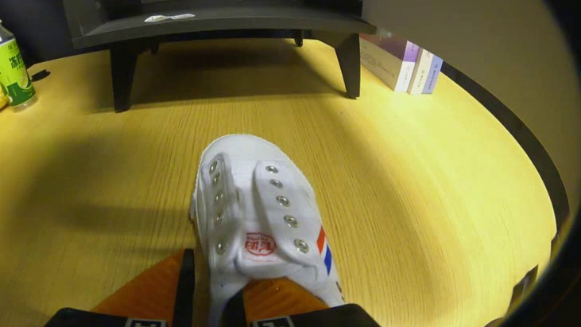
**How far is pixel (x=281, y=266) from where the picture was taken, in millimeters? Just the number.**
117

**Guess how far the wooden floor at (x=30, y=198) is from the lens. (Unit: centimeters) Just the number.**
15.5

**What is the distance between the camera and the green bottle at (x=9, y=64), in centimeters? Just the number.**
18.5

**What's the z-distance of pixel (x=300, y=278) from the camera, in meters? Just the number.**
0.115

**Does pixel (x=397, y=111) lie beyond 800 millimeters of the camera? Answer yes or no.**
no

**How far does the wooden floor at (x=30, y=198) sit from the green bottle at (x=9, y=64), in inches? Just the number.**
10.9

